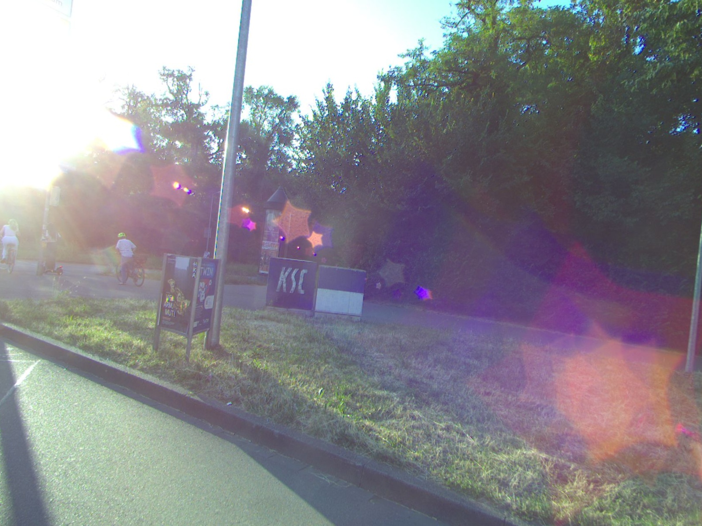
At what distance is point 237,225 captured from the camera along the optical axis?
171ft

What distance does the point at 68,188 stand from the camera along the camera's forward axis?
36.0 m

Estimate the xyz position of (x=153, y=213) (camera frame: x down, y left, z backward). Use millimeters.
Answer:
(-4547, 18855, -41325)

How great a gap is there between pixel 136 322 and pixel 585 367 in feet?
25.0

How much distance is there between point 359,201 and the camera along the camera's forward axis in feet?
54.9

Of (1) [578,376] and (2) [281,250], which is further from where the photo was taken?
(2) [281,250]

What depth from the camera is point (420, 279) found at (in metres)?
16.4

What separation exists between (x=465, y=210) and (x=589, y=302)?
495cm

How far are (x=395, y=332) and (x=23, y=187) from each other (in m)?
40.1

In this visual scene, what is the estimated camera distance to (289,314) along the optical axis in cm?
1009

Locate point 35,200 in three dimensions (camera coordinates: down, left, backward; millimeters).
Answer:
(-5269, 27513, -37709)

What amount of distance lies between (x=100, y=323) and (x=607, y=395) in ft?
24.9

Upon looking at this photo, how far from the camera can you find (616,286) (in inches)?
527

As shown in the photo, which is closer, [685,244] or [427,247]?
[685,244]

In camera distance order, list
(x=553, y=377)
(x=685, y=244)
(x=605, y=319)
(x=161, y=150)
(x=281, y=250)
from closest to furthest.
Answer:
1. (x=553, y=377)
2. (x=685, y=244)
3. (x=605, y=319)
4. (x=281, y=250)
5. (x=161, y=150)

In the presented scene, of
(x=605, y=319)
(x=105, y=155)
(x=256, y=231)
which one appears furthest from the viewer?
(x=256, y=231)

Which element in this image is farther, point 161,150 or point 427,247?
point 161,150

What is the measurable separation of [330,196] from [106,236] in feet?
94.2

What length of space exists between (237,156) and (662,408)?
6259mm

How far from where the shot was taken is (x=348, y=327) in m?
9.24

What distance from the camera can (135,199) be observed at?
39.0 meters

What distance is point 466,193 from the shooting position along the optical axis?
13857 mm

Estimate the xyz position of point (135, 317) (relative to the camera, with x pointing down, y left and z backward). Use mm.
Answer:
(976, 4012, -8015)
